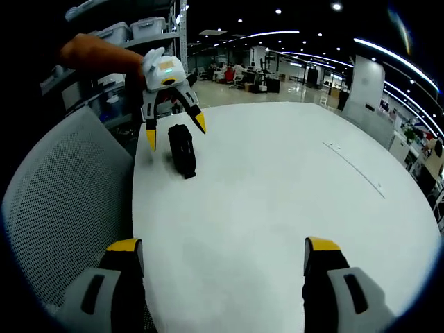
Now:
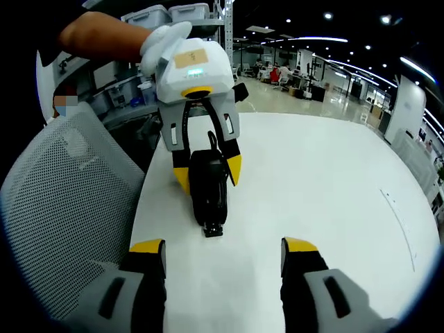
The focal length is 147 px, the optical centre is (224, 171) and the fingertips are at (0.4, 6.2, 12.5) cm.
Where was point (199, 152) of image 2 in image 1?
[173, 127]
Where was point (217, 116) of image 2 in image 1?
[182, 94]
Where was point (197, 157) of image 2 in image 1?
[172, 130]
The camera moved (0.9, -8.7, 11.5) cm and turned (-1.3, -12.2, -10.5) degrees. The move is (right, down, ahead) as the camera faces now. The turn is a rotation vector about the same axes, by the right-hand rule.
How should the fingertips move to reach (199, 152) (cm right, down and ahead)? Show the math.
Same point in image 1: (173, 127)
Lens distortion: too large to triangulate
Estimated depth: about 18.5 cm
Right of the camera = (x - centre x) * depth / focal length = (199 - 224) * 18.5 / 147 = -3.1 cm
Down from the camera = (y - centre y) * depth / focal length = (152 - 171) * 18.5 / 147 = -2.4 cm
From the fingertips = (right, down, depth) - fingertips = (-3.1, -2.4, 18.5) - (0.4, 6.2, 12.5) = (-3.5, -8.6, 6.0) cm
Would the fingertips close on that exact spot? no
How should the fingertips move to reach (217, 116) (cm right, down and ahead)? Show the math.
Same point in image 1: (182, 94)
Lens distortion: too large to triangulate
Estimated depth: about 16.8 cm
Right of the camera: about -0.9 cm
Down from the camera: about -6.7 cm
From the fingertips = (right, down, depth) - fingertips = (-0.9, -6.7, 16.8) - (0.4, 6.2, 12.5) = (-1.3, -12.9, 4.3) cm
Would the fingertips close on that exact spot? no
